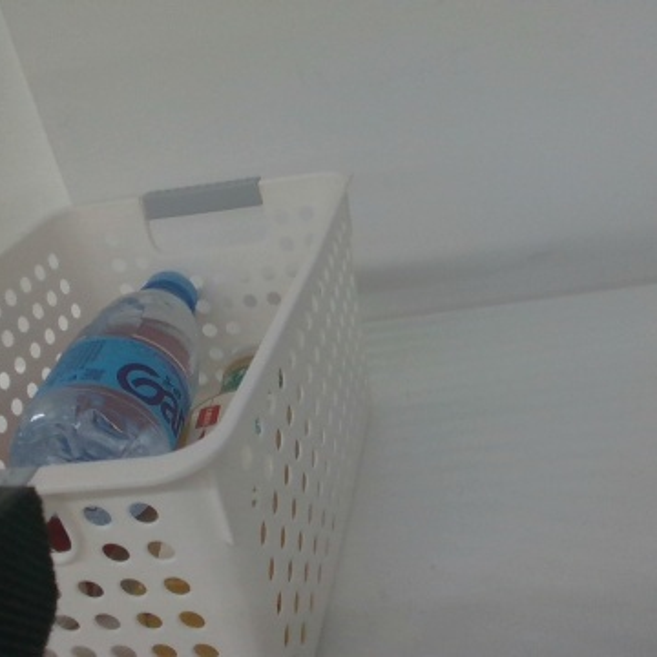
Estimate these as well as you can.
| lateral gap from the gripper to the bin seen at (303, 365) | 0.018 m left |
| jaw tips to the bin seen at (303, 365) forward along the gripper's axis | 0.187 m |
